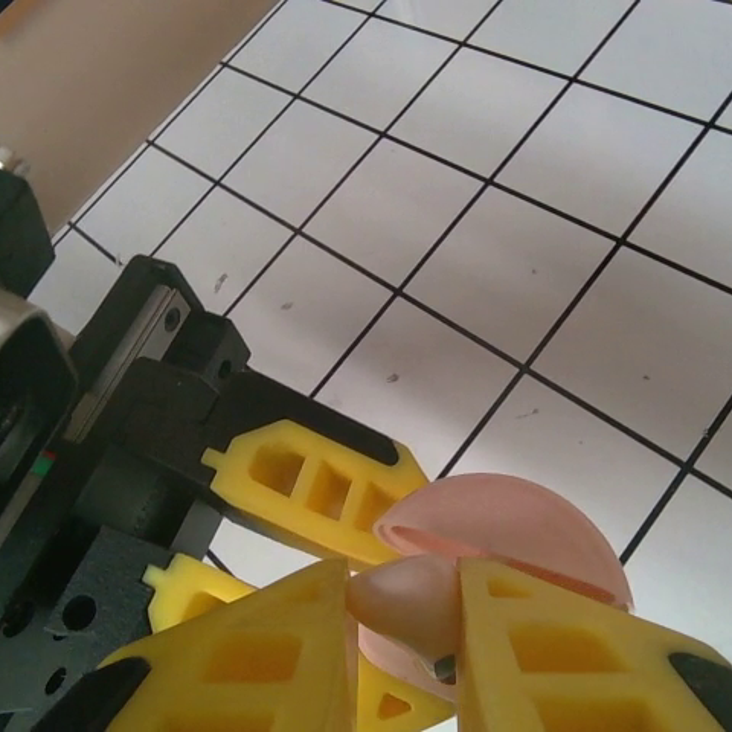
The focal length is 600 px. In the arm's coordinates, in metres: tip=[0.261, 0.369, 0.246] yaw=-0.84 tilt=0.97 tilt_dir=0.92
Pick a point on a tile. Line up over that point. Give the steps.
Tile: at (514, 263)
Spot straight below the gripper: (403, 594)
Offset right in the picture ≈ 0.017 m
Offset up in the picture ≈ 0.223 m
Picture right, in the arm's axes = (cos(yaw), sin(yaw)) = (cos(-0.84), sin(-0.84)) = (0.667, -0.745)
Picture up, in the arm's axes = (-sin(yaw), cos(yaw)) = (0.745, 0.667)
Move = offset right · picture right + offset up · picture up = 0.017 · (0.667, -0.745) + 0.223 · (0.745, 0.667) = (0.177, 0.136) m
Goal = tip + move = (0.261, 0.369) + (0.177, 0.136) = (0.438, 0.505) m
Distance to move = √(0.177² + 0.136²) = 0.223 m
Lined up before moving (within 0.02 m)? 0.223 ≥ 0.02, so no
